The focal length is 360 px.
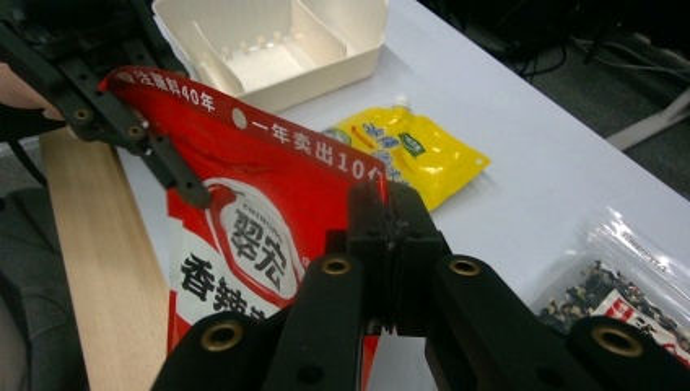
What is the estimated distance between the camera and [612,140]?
1.313 m

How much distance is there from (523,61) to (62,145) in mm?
1762

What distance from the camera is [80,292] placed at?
304 mm

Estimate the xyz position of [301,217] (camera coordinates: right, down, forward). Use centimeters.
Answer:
(-1.7, 0.9, 14.6)

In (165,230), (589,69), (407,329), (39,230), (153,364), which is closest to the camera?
(407,329)

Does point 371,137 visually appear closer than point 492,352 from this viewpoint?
No

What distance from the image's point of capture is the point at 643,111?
4.848ft

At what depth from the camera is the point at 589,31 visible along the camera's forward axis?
5.692 ft

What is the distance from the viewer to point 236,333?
5.7 centimetres

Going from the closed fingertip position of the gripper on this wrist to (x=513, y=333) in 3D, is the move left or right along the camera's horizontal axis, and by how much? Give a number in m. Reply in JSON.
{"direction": "right", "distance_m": 0.017}

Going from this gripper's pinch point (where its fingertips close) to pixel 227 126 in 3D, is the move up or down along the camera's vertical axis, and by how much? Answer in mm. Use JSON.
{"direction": "up", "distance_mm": 35}

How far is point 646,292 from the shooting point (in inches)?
12.05

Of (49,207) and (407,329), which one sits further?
(49,207)

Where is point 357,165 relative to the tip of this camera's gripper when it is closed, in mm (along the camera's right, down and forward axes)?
(-5, -17, 7)

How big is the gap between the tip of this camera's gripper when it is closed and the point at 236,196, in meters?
0.078

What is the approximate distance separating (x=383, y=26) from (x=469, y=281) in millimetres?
421

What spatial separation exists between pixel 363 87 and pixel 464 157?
165 millimetres

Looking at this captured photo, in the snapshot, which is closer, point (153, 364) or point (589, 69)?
point (153, 364)

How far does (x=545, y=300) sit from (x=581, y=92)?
5.245ft

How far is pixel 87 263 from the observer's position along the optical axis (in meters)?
0.319

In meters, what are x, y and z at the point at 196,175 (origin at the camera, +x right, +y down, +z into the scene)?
(-0.074, -0.010, 0.176)

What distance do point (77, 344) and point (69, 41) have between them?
0.252 metres

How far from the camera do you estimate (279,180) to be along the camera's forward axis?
0.477 feet

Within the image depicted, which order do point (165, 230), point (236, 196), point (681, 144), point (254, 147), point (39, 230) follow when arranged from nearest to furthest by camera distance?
point (254, 147) < point (236, 196) < point (165, 230) < point (39, 230) < point (681, 144)

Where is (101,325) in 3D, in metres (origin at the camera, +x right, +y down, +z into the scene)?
(-0.201, 0.108, 0.291)

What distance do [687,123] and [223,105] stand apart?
201.8cm

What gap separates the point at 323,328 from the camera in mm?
56
